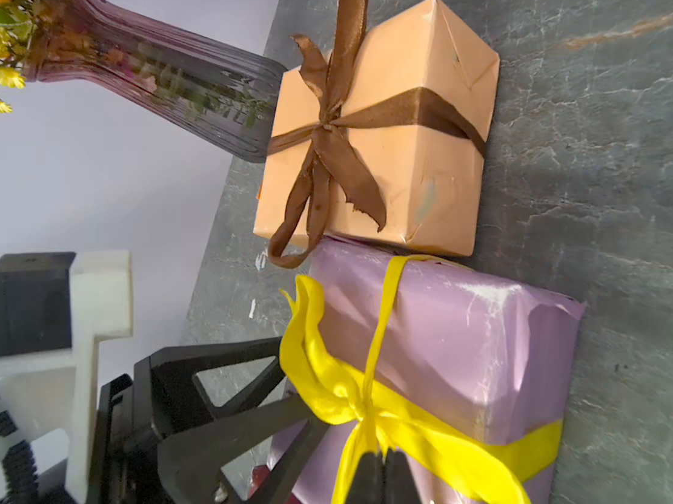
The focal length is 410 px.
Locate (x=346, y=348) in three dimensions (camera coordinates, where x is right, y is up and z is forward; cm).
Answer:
(0.6, -4.4, 20.2)

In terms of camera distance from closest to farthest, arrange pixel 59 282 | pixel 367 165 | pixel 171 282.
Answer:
pixel 59 282
pixel 367 165
pixel 171 282

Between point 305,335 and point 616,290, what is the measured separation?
0.492 feet

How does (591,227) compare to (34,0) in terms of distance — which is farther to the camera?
(34,0)

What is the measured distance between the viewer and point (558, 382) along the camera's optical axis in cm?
17.3

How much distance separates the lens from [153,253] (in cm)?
59.9

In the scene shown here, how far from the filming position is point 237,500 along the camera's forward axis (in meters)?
0.183

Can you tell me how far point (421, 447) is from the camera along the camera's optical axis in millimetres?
155

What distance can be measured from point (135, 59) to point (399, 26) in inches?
9.70

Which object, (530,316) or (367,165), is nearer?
(530,316)

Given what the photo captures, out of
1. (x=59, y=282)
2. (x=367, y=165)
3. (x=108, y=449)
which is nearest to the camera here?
(x=59, y=282)

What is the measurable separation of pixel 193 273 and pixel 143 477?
0.483 meters

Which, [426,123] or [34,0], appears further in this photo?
[34,0]

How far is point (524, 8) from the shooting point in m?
0.235

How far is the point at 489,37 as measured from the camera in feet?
0.828

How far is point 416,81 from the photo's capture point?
205 mm

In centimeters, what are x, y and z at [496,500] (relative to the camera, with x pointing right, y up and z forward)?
(5.4, -7.8, 13.3)

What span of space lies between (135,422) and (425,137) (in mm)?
183

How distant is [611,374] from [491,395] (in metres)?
0.080

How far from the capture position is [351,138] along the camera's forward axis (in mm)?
239

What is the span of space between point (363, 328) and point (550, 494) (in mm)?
117

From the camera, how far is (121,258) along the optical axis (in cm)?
17.7

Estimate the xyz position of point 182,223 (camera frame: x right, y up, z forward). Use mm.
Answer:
(-213, 38, 601)
